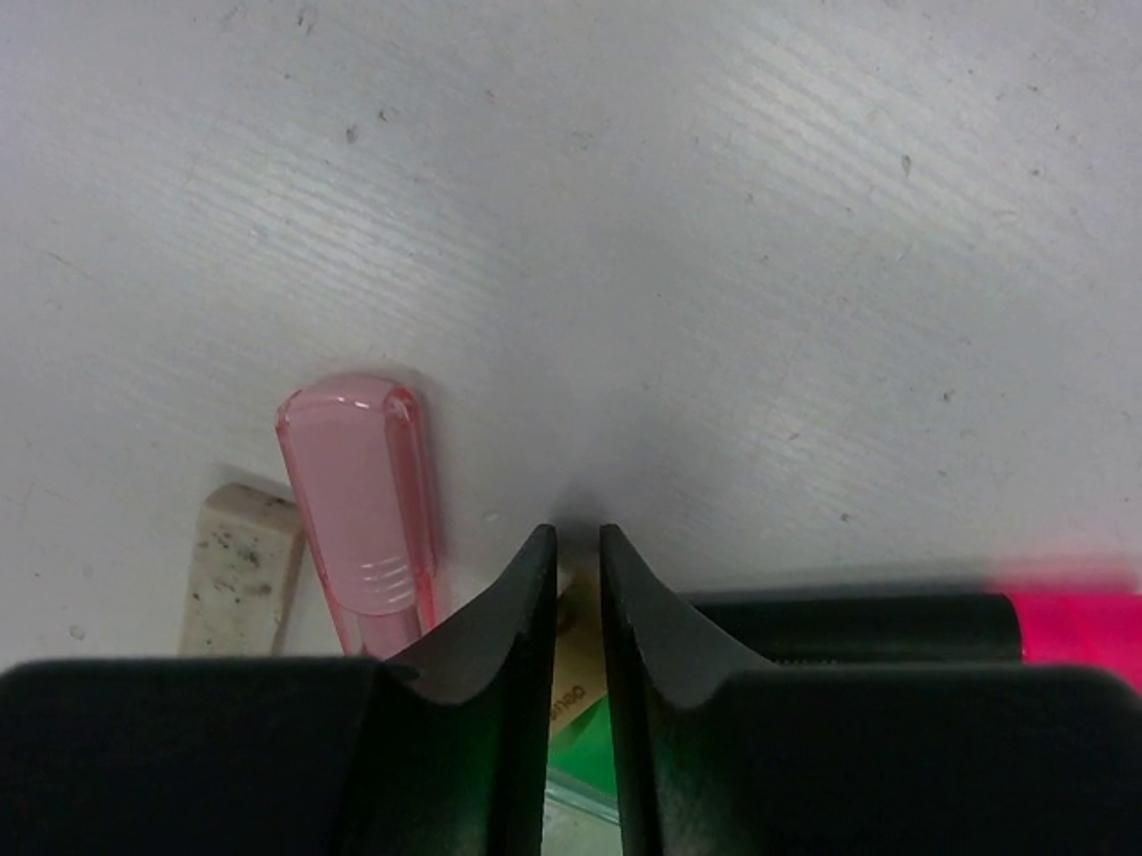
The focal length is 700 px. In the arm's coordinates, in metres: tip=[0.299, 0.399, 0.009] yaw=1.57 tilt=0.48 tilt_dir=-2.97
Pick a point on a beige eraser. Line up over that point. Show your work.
Beige eraser: at (247, 539)
Where the gripper would land: (578, 523)
Gap right in the image ≈ -0.068 m
Gap up in the image ≈ -0.001 m
Image right, in the arm's axes = (cos(yaw), sin(yaw)) = (cos(1.57), sin(1.57)) = (0.001, 1.000)
Image up, in the arm's axes = (-sin(yaw), cos(yaw)) = (-1.000, 0.001)
Move = gap right × image right + gap up × image up = -0.068 × (0.001, 1.000) + (-0.001) × (-1.000, 0.001) = (0.001, -0.068) m
Target = tip + move = (0.299, 0.399) + (0.001, -0.068) = (0.300, 0.331) m
Distance to move = √(0.001² + (-0.068)²) = 0.068 m
Lined up before the move (within 0.02 m)? 0.068 ≥ 0.02, so no
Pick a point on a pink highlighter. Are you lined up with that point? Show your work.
Pink highlighter: at (350, 432)
Where the gripper would land: (578, 523)
Gap right in the image ≈ -0.042 m
Gap up in the image ≈ 0.024 m
Image right, in the arm's axes = (cos(yaw), sin(yaw)) = (cos(1.57), sin(1.57)) = (0.001, 1.000)
Image up, in the arm's axes = (-sin(yaw), cos(yaw)) = (-1.000, 0.001)
Move = gap right × image right + gap up × image up = -0.042 × (0.001, 1.000) + 0.024 × (-1.000, 0.001) = (-0.024, -0.042) m
Target = tip + move = (0.299, 0.399) + (-0.024, -0.042) = (0.275, 0.357) m
Distance to move = √((-0.024)² + (-0.042)²) = 0.048 m
Lined up (within 0.02 m)? 0.048 ≥ 0.02, so no
